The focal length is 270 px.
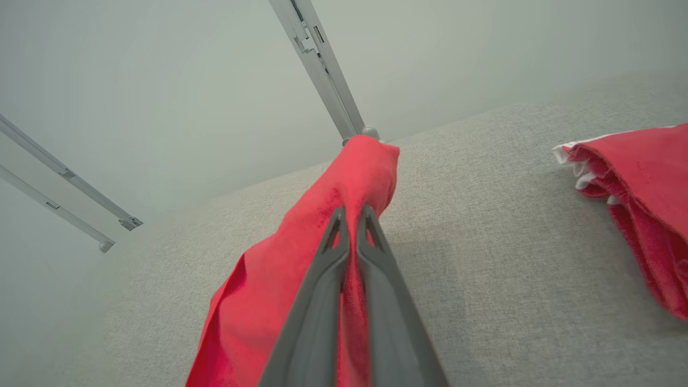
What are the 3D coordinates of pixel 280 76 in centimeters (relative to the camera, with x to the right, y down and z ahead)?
(-15.0, -28.0, 63.5)

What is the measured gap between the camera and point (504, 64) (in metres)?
0.568

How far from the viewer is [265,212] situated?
38.2 centimetres

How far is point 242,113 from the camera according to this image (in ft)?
2.343

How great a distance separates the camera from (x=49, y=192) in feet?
2.894

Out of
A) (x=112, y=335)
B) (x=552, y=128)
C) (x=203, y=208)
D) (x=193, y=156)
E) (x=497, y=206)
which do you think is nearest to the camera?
(x=497, y=206)

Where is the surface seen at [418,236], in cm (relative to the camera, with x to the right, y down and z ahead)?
(6.9, 4.0, 24.1)

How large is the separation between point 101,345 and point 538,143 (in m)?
0.575

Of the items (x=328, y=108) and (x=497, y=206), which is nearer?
(x=497, y=206)

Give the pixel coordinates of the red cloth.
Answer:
[301, 258]

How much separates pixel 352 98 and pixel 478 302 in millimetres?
576

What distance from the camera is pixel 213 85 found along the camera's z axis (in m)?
0.668

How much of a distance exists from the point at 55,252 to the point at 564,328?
4.306ft

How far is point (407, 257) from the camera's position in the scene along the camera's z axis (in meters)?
0.230

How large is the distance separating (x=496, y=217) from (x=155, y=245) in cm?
52.7

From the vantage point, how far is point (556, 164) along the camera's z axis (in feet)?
0.779

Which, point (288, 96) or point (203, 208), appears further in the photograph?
point (288, 96)

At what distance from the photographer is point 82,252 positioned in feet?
3.032
